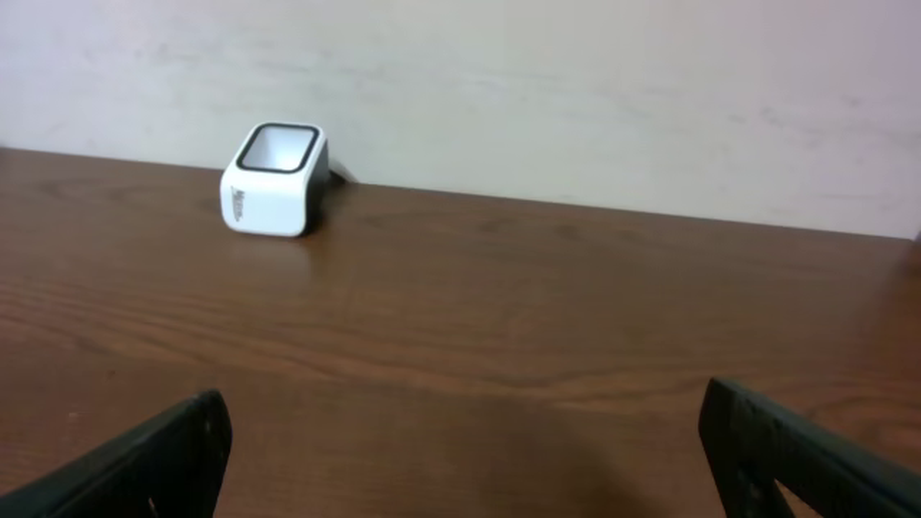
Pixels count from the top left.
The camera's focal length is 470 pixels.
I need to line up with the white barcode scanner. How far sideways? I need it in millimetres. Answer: left 179 millimetres
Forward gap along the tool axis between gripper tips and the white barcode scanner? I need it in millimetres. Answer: 377 millimetres
